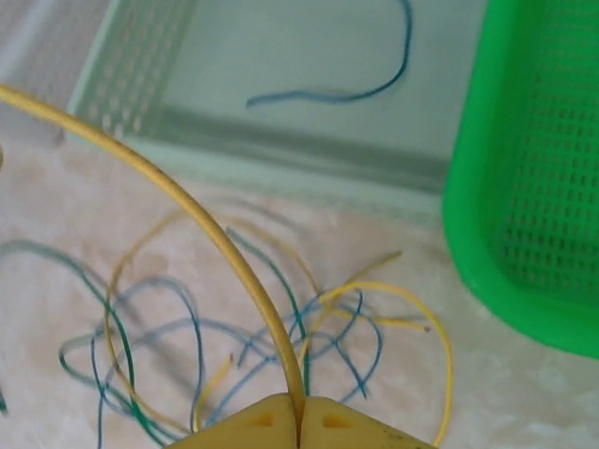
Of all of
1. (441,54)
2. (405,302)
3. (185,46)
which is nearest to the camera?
(405,302)

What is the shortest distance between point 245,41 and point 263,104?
0.203 feet

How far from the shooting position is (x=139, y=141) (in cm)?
28.8

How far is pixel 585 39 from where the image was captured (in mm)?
343

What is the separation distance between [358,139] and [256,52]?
11.6cm

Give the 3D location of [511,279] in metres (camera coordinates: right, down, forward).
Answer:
(0.137, 0.036, 0.303)

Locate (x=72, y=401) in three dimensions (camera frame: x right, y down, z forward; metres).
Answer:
(-0.162, 0.127, 0.331)

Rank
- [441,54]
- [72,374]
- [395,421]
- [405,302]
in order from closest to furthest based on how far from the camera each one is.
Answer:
[395,421]
[405,302]
[72,374]
[441,54]

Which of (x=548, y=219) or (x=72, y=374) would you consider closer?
(x=548, y=219)

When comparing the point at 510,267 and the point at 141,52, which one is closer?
the point at 510,267

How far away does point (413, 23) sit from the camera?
0.37 m

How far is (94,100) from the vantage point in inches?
12.41

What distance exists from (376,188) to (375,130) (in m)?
0.11

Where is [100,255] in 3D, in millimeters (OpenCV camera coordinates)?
(-153, 24, 362)

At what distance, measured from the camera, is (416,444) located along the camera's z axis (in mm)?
70

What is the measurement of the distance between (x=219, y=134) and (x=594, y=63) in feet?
0.91

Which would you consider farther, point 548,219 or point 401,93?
point 401,93

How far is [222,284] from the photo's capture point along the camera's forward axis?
339 millimetres

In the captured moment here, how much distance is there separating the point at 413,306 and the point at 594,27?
0.792ft

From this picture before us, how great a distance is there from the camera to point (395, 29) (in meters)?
0.37

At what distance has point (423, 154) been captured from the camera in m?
0.34

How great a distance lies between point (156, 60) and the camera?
371 millimetres

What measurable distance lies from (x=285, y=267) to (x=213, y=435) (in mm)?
262
